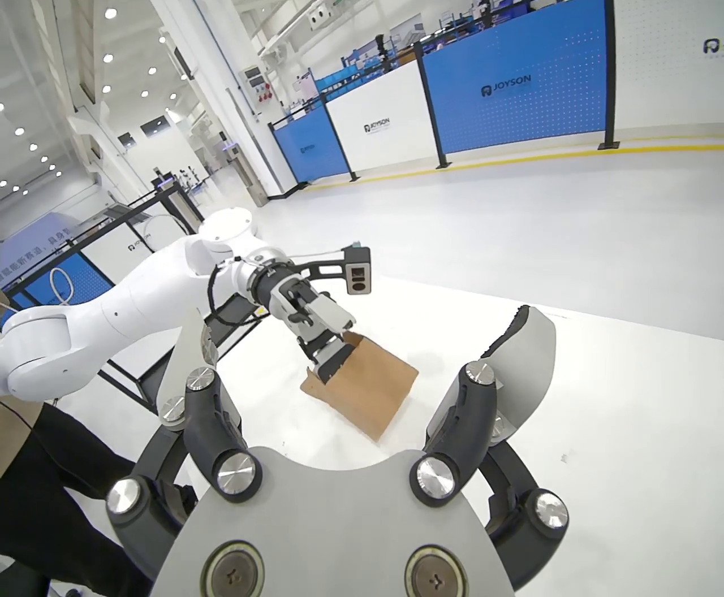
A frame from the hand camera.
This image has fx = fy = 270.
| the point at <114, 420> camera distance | 6 ft |
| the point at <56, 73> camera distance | 13 ft |
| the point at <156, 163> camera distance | 16 ft |
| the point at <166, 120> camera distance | 17 ft |
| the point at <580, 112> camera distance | 7 ft |
